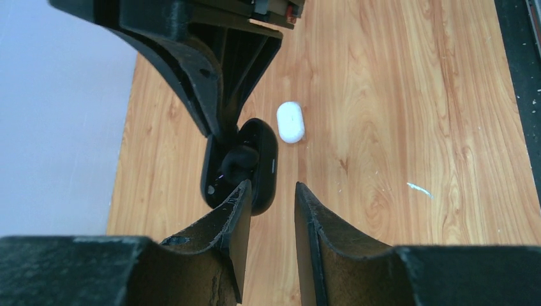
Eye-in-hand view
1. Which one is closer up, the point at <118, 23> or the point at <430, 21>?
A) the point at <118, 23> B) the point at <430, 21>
A
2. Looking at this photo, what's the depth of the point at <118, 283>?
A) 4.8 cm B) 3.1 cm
B
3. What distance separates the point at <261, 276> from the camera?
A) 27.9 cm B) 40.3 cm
B
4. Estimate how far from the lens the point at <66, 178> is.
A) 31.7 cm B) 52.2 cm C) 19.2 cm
B
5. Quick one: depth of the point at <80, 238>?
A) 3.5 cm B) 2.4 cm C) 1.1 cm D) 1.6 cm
A
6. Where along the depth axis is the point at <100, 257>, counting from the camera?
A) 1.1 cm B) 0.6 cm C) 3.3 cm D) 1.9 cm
C
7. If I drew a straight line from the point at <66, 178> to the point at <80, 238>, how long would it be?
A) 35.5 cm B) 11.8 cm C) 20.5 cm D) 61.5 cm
D
